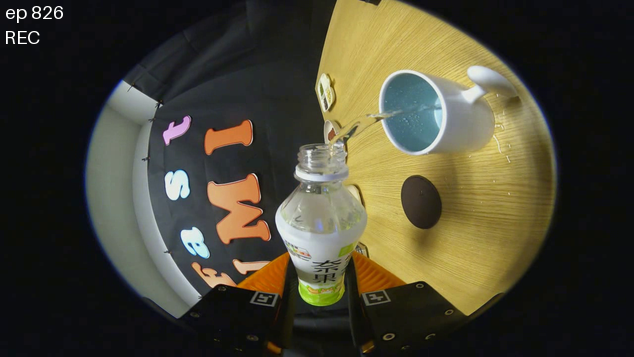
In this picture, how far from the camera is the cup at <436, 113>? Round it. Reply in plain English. Estimated at 13 cm.
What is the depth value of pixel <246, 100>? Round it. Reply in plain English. I'd estimate 73 cm.
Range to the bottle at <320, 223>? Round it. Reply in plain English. 8 cm.
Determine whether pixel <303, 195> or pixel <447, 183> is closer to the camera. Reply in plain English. Pixel <303, 195>, I think.
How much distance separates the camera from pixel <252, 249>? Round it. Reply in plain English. Estimated at 72 cm.
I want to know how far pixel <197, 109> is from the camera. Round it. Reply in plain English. 71 cm or so.
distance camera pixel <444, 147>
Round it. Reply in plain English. The camera is 9 cm from pixel <444, 147>.
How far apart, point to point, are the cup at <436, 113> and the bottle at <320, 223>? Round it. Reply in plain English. ~18 cm
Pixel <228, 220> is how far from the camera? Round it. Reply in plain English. Somewhere near 71 cm.
